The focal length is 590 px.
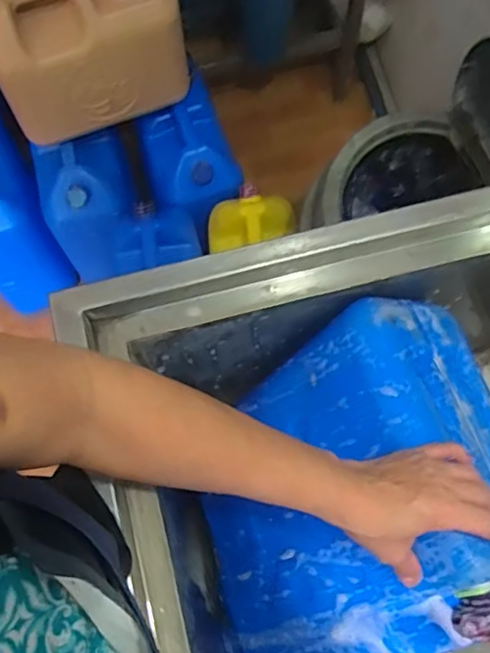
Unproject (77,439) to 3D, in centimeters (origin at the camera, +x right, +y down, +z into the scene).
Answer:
(-10.2, 7.0, 35.3)

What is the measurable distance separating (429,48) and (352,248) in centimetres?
126.5

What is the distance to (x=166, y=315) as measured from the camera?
1.818 ft

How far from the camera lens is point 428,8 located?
1459 mm

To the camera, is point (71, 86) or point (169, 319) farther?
point (71, 86)

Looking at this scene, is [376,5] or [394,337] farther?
[376,5]

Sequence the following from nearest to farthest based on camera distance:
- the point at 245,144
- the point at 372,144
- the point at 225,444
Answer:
the point at 225,444 < the point at 372,144 < the point at 245,144

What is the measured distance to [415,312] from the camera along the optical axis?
583mm

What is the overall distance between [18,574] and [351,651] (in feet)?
1.34

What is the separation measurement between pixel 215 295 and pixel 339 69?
49.90 inches

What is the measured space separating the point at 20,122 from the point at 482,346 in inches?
35.15

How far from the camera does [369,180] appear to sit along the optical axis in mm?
1040

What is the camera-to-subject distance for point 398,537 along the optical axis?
0.42 meters

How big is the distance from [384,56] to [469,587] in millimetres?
1537

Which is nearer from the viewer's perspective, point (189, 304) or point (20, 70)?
point (189, 304)

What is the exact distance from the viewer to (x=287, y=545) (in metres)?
0.58

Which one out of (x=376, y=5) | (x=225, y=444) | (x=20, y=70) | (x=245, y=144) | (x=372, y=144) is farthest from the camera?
(x=245, y=144)

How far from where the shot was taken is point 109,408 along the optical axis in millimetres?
352

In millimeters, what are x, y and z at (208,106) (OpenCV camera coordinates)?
(-74, -442, 1253)

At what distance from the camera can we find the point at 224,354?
641mm

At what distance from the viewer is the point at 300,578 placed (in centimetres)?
56.8

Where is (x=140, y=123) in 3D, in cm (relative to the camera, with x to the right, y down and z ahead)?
(-20.8, -39.7, 121.7)

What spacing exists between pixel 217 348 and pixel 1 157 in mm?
856
